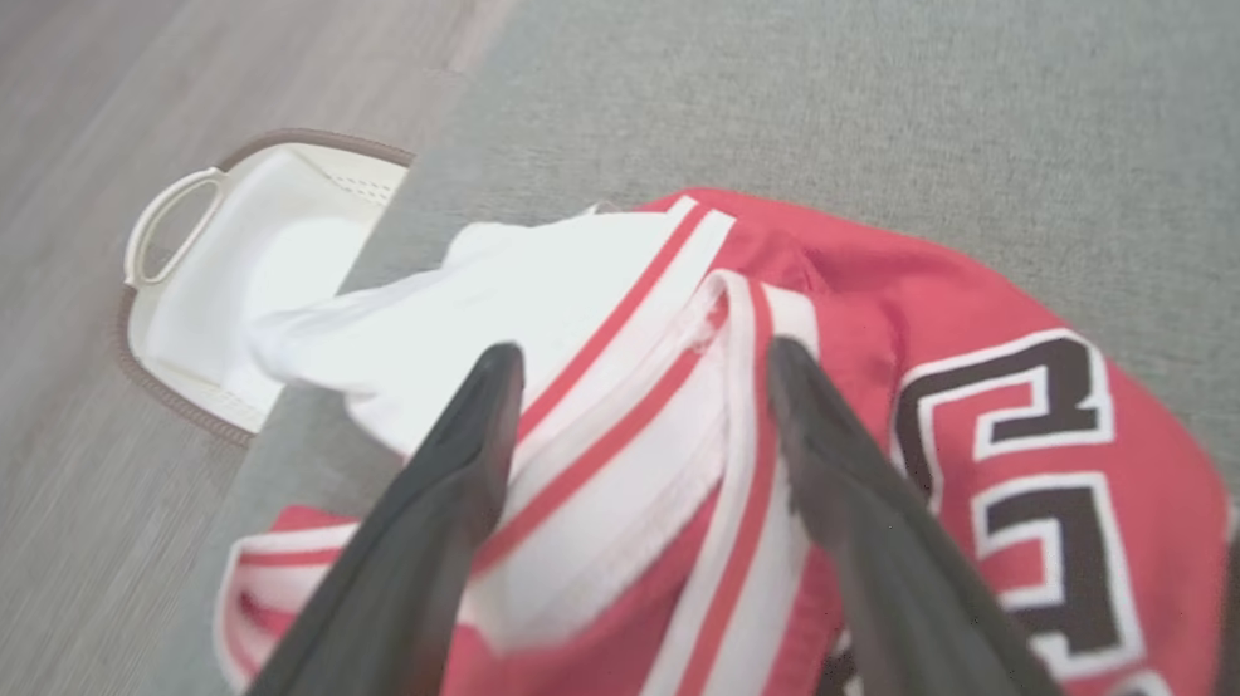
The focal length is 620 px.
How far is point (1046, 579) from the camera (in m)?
0.08
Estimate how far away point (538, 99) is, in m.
0.21
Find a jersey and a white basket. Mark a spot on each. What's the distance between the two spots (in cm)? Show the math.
Jersey: at (870, 327), depth ≈ 11.3 cm
White basket: at (215, 265), depth ≈ 52.5 cm
Difference across the image ≈ 41.4 cm
Depth difference = 52.5 - 11.3 = 41.2 cm
Total distance = sqrt(difference across the image^2 + depth difference^2) = sqrt(41.4^2 + 41.2^2) = 58.4 cm
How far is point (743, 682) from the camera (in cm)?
8.4
